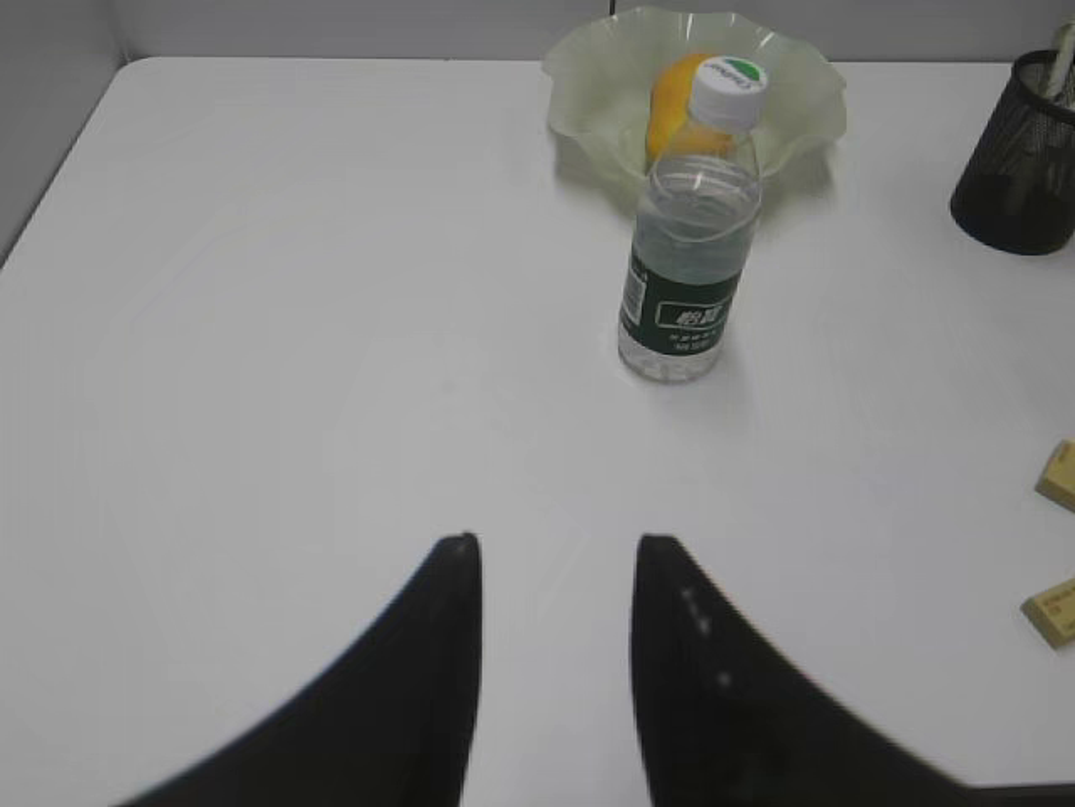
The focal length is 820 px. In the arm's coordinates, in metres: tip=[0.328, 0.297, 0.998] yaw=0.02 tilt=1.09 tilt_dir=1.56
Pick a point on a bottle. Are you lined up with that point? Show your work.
Bottle: pixel (699, 205)
Going straight down, the gripper lands: below the picture
Gap right in the picture: about 0.074 m
Gap up in the picture: about 0.251 m
Picture right, in the arm's axes = (cos(yaw), sin(yaw)) = (cos(0.02), sin(0.02)) = (1.000, 0.020)
Picture up, in the arm's axes = (-sin(yaw), cos(yaw)) = (-0.020, 1.000)
Move = gap right * picture right + gap up * picture up = 0.074 * (1.000, 0.020) + 0.251 * (-0.020, 1.000) = (0.069, 0.252) m
Goal = tip + move = (0.328, 0.297) + (0.069, 0.252) = (0.397, 0.549) m
Distance to move = sqrt(0.069^2 + 0.252^2) = 0.261 m
Lined up (within 0.02 m)? 0.261 >= 0.02, so no
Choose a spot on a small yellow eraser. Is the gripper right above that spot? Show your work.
Small yellow eraser: pixel (1050, 609)
Going straight down, the gripper lands: below the picture
Gap right in the picture: about 0.231 m
Gap up in the picture: about 0.112 m
Picture right, in the arm's axes = (cos(yaw), sin(yaw)) = (cos(0.02), sin(0.02)) = (1.000, 0.020)
Picture up, in the arm's axes = (-sin(yaw), cos(yaw)) = (-0.020, 1.000)
Move = gap right * picture right + gap up * picture up = 0.231 * (1.000, 0.020) + 0.112 * (-0.020, 1.000) = (0.229, 0.117) m
Goal = tip + move = (0.328, 0.297) + (0.229, 0.117) = (0.557, 0.414) m
Distance to move = sqrt(0.229^2 + 0.117^2) = 0.257 m
Lined up (within 0.02 m)? 0.257 >= 0.02, so no
